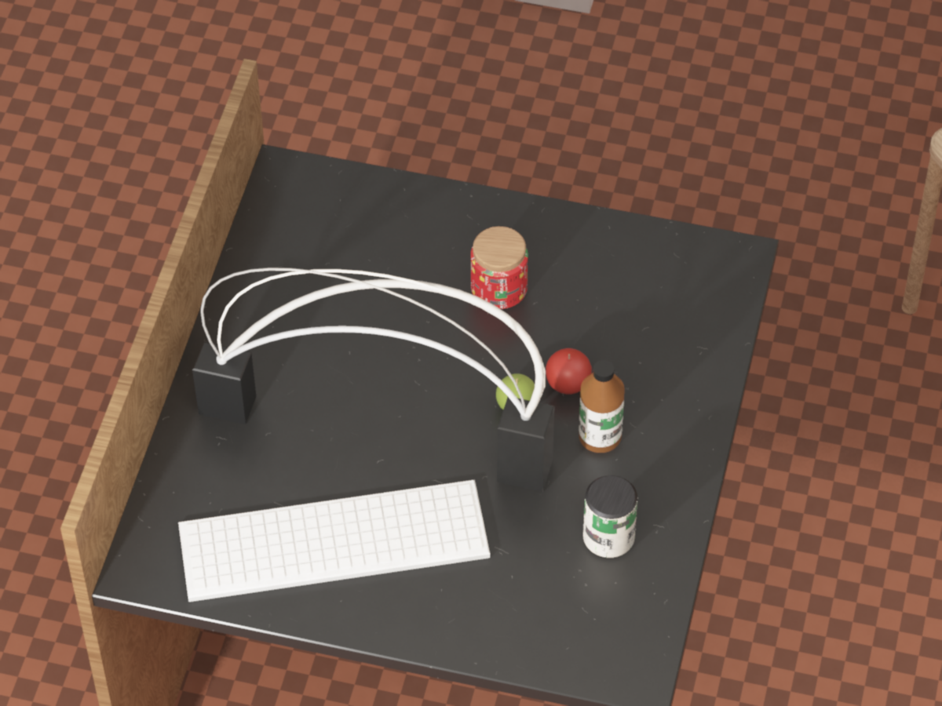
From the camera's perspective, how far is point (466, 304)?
443.6 cm

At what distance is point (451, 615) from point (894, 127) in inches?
71.79

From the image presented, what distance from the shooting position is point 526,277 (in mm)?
4409

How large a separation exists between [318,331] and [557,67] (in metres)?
1.612

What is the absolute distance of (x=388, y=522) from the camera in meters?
4.180

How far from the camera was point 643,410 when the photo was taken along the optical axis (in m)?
4.317

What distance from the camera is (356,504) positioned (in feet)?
13.777

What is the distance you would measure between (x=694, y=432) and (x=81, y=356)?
1.381 m

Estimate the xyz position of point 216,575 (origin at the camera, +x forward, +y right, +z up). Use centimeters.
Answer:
(413.0, -36.3, -31.7)

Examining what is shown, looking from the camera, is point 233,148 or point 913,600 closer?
point 233,148

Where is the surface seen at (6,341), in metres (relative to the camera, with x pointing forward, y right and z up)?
(5.226, -0.837, 0.021)

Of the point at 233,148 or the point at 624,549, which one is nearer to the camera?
the point at 624,549

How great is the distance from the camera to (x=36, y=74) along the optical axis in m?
5.608

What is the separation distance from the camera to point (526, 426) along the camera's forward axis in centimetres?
413.0

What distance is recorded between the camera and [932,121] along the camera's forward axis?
552.5 cm

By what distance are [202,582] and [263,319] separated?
0.389m
